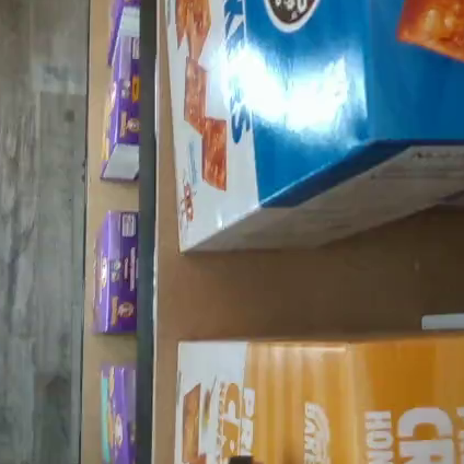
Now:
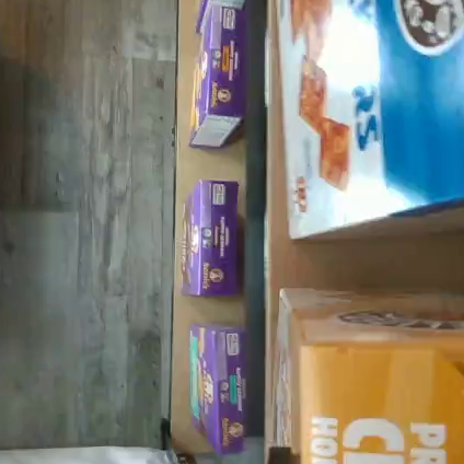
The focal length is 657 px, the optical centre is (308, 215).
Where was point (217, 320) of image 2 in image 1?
[126, 358]
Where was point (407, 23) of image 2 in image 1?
[272, 4]
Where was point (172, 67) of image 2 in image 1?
[83, 101]
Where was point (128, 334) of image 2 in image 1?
[35, 378]
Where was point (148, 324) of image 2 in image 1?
[56, 367]
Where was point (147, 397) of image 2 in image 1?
[54, 448]
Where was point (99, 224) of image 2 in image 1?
[2, 263]
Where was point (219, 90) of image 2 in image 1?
[128, 119]
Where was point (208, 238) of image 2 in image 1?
[117, 270]
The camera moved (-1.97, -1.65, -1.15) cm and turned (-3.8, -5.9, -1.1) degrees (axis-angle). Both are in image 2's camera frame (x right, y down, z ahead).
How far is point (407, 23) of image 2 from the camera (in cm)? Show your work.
Same point in image 1: (272, 4)
Lens distortion: small
Corrected for the turn = (272, 4) rotated by (3.8, 5.9, 1.1) degrees = (344, -45)
Parallax in y = -45 - 23 = -68 px
Pixels from centre = -45 - 215 = -260 px
Depth = (focal length · move down - pixels from centre · move ahead) / parallax = (657 · (-1.65) - (-260) · (-1.15)) / (-68) = (-1084.05 - 299) / (-68) = -1383.05 / (-68) = 20.3 cm
